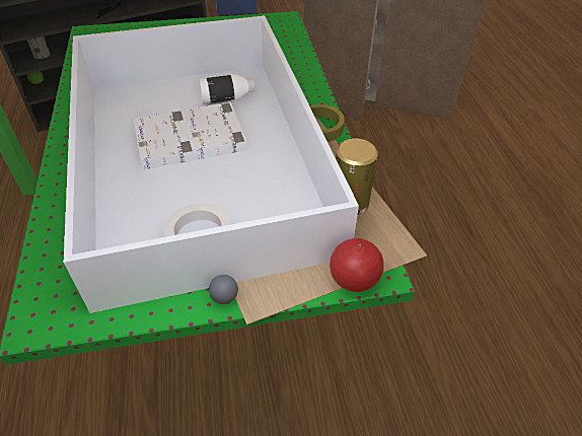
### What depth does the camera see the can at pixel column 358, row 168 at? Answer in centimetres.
79.4 cm from the camera.

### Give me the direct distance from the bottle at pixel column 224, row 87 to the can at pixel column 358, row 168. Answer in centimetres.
They're about 41.1 cm apart.

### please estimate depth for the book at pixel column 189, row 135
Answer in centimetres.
That's 98.4 cm.

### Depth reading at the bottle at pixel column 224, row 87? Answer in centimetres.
106.2 cm or so.

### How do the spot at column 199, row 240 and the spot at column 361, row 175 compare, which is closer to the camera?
the spot at column 199, row 240

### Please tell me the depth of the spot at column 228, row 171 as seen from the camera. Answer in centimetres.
The spot at column 228, row 171 sits about 94.7 cm away.

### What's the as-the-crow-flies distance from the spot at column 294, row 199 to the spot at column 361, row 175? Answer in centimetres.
Estimated: 14.5 cm.

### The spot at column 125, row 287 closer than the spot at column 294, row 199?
yes

